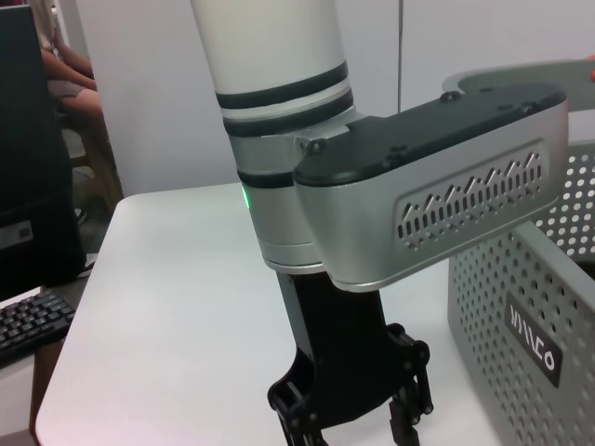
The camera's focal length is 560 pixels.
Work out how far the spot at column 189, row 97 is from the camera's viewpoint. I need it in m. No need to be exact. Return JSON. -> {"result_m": 0.73}
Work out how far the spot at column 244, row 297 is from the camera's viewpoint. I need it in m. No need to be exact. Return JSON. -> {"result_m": 0.50}
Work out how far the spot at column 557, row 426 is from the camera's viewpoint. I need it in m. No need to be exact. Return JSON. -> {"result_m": 0.27}
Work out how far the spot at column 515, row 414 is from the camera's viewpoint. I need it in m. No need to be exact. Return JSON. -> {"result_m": 0.32}
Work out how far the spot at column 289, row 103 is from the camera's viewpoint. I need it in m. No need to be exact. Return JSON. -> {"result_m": 0.21}
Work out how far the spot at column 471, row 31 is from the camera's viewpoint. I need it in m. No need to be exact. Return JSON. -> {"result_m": 0.72}
